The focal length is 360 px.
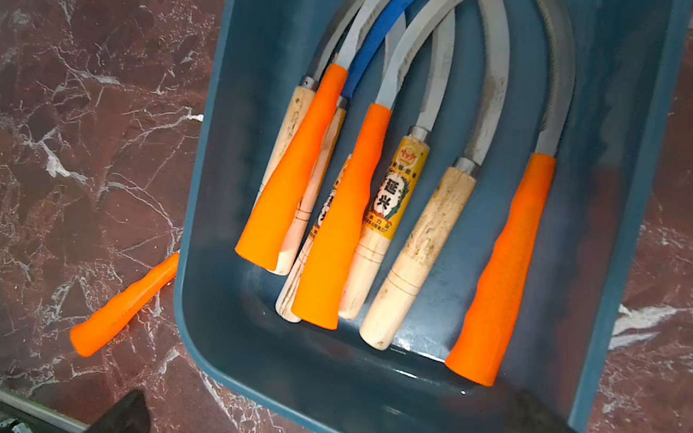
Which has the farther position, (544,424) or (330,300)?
(330,300)

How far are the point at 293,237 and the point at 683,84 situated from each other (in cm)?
26.7

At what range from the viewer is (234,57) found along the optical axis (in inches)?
9.64

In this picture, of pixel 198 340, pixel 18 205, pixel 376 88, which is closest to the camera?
pixel 198 340

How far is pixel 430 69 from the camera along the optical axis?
25.4cm

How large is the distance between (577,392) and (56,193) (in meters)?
0.487

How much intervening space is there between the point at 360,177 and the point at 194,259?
5.10 inches

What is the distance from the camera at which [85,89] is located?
0.368m

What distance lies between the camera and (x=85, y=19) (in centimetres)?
36.9

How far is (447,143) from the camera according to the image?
263 mm

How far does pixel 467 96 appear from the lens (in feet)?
0.852

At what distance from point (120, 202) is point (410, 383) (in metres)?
0.317

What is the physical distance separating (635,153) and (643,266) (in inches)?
3.75

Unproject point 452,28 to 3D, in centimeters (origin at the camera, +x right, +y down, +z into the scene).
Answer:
(7.3, -12.2, 25.0)

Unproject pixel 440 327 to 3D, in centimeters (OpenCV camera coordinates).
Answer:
(6.7, 7.4, 26.6)

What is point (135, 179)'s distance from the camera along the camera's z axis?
0.348 m

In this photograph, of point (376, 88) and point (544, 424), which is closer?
point (544, 424)

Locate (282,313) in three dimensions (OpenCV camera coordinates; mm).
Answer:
(-50, 69, 274)

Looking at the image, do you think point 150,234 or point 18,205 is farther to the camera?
point 18,205

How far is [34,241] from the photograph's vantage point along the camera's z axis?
0.388 m

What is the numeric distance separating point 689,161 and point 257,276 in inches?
11.83

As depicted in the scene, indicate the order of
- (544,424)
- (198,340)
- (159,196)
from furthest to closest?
(159,196) → (198,340) → (544,424)

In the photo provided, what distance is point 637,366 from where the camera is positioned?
0.238 m
